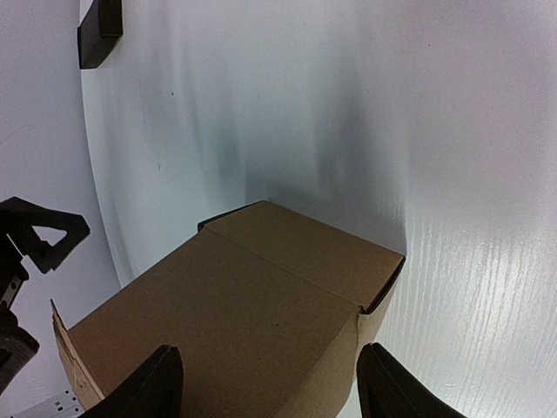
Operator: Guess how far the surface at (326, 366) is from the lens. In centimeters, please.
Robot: Its depth is about 11.6cm.
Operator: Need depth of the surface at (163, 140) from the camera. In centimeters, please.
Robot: Approximately 29.9cm.
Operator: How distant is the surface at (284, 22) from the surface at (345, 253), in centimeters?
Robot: About 15.1cm apart.
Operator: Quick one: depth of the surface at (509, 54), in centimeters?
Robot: The camera is 9.6cm from the surface at (509, 54).
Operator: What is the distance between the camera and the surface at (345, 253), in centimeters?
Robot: Approximately 16.5cm.
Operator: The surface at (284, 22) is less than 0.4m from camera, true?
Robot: yes
